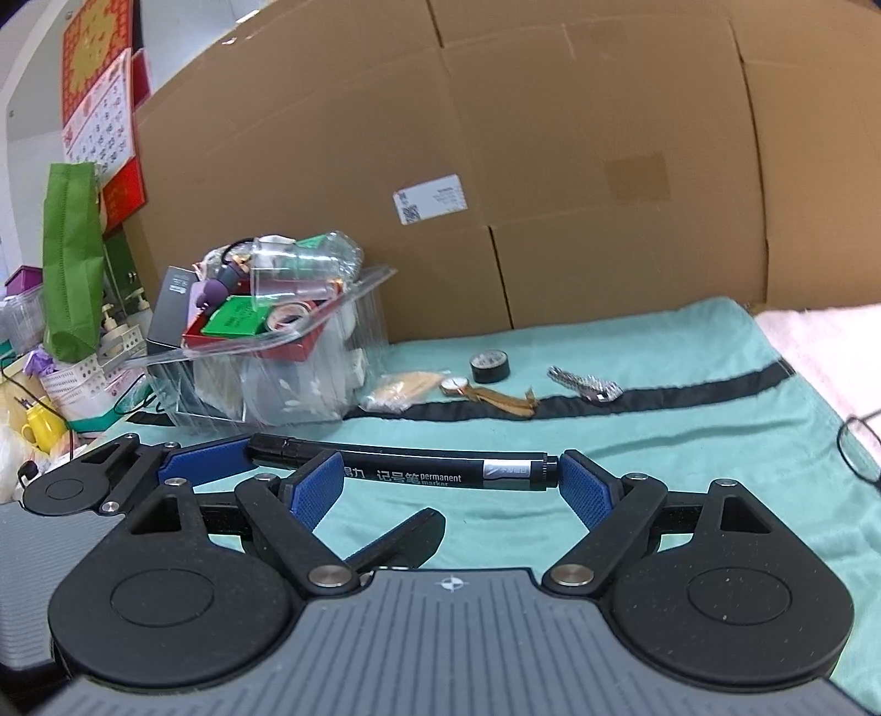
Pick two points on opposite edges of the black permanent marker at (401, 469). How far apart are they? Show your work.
Physical size ≈ 1.3 cm
Edge pixels: (401, 483), (403, 448)
Apparent size = √((403 − 401)² + (483 − 448)²) = 35 px
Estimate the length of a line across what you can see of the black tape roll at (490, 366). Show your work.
Physical size ≈ 3.8 cm
Edge pixels: (471, 370), (509, 362)
Apparent size = √((509 − 471)² + (370 − 362)²) = 39 px
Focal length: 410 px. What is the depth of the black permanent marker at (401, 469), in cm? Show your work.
Distance from the camera = focal length × physical size / apparent size = 410 × 1.3 / 35 = 15.2 cm
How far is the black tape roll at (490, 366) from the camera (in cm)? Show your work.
Distance from the camera = focal length × physical size / apparent size = 410 × 3.8 / 39 = 39.9 cm
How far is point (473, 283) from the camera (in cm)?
48.2
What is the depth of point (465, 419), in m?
0.354
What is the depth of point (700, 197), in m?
0.375
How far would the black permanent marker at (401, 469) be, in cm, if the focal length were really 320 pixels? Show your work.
Distance from the camera = focal length × physical size / apparent size = 320 × 1.3 / 35 = 11.9 cm
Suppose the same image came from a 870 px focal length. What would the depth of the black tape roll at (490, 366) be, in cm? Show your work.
Distance from the camera = focal length × physical size / apparent size = 870 × 3.8 / 39 = 84.8 cm
